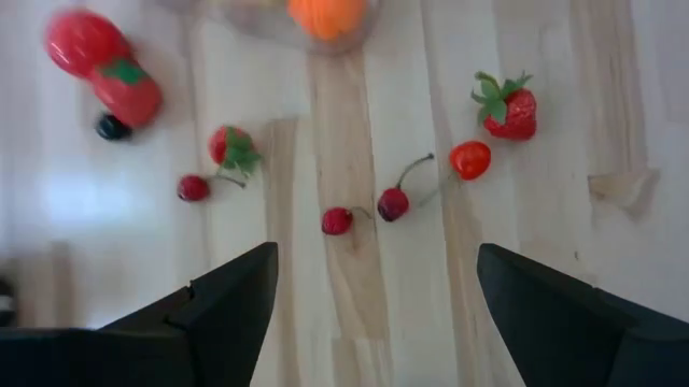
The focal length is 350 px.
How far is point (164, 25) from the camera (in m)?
0.29
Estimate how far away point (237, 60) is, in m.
0.28
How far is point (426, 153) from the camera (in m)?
0.24
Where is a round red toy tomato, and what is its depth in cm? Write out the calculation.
Pixel: (84, 39)
Opposite edges: (50, 54), (113, 26)
Apparent size = sqrt((113 - 50)^2 + (54 - 26)^2) = 69 px
Real size ≈ 5.2 cm
Depth = focal length * real size / apparent size = 350 * 5.2 / 69 = 26.4 cm
